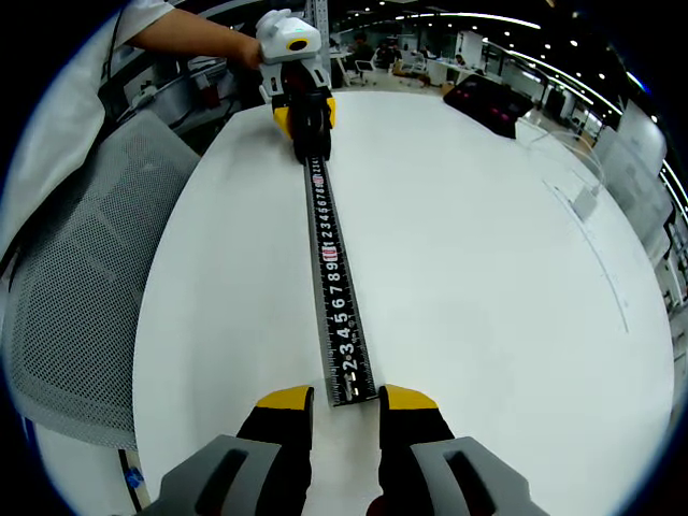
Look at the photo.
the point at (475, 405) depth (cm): 11.2
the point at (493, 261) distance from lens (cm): 16.6
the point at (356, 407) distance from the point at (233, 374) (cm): 8.2
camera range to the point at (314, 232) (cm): 18.6
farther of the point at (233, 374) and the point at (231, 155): point at (231, 155)
